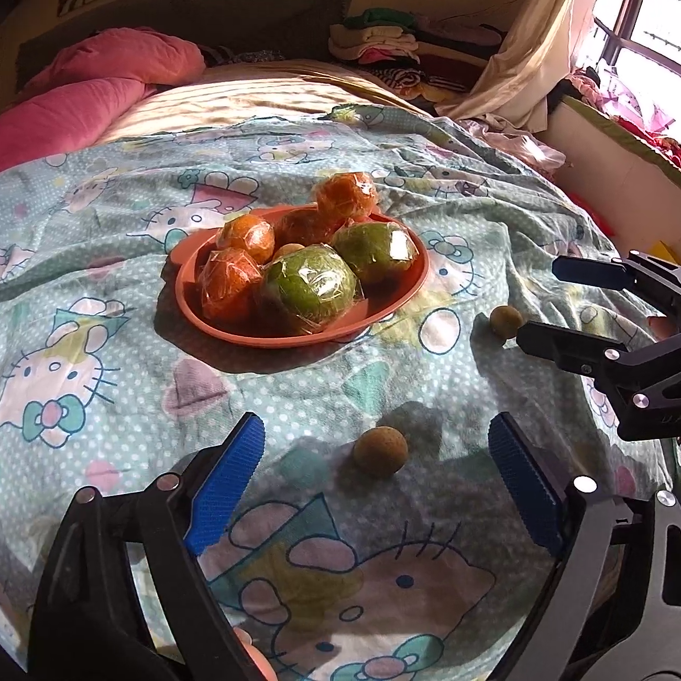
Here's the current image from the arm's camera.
* **width of the small round brown fruit in scene:** 2.4 cm
